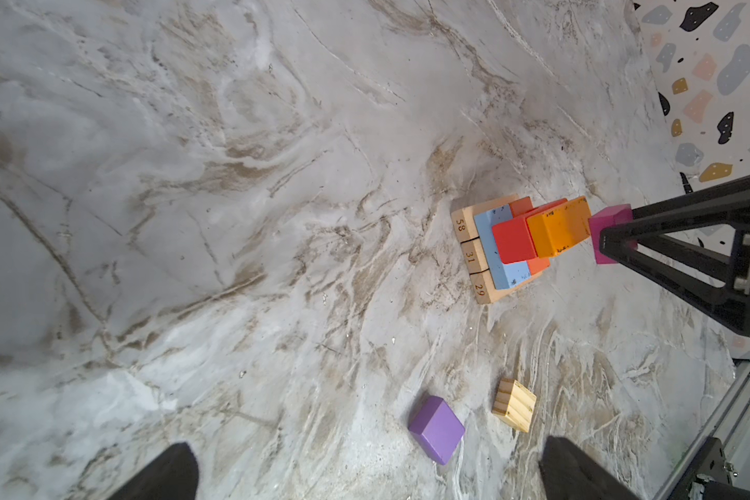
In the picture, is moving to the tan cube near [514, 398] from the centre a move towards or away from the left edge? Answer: away from
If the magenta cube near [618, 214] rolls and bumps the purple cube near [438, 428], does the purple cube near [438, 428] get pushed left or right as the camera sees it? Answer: left
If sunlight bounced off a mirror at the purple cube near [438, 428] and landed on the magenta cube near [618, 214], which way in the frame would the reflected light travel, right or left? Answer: right
